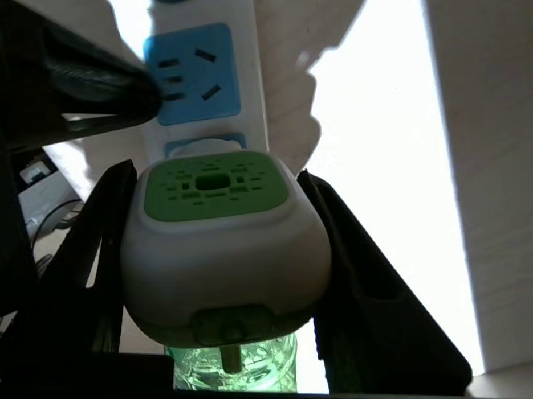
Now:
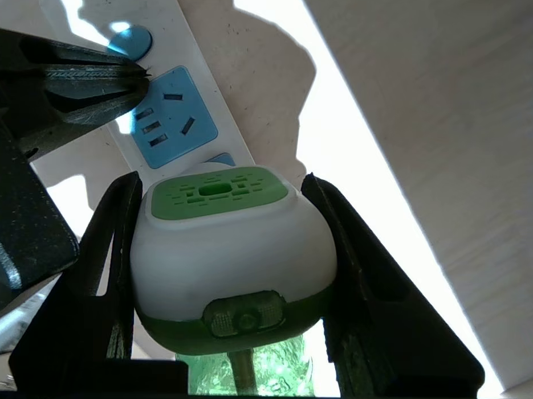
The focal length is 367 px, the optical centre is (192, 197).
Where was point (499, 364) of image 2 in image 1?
[492, 348]
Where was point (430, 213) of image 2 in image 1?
[472, 197]
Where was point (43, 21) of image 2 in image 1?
out of view
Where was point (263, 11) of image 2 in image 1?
out of view
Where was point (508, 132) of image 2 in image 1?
out of view
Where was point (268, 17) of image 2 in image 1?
out of view
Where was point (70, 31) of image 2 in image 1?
out of view
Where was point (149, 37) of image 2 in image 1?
out of view
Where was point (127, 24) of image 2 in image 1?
out of view
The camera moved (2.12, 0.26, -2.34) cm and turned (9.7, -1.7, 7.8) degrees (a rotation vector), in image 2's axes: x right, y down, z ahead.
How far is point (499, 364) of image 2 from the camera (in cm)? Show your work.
Match in image 1: (492, 348)
Lens distortion: too large to triangulate
Depth by eye ≈ 26.2 cm
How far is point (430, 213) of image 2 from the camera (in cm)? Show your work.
Match in image 1: (472, 197)
Lens distortion: too large to triangulate
Depth by eye ≈ 22.8 cm
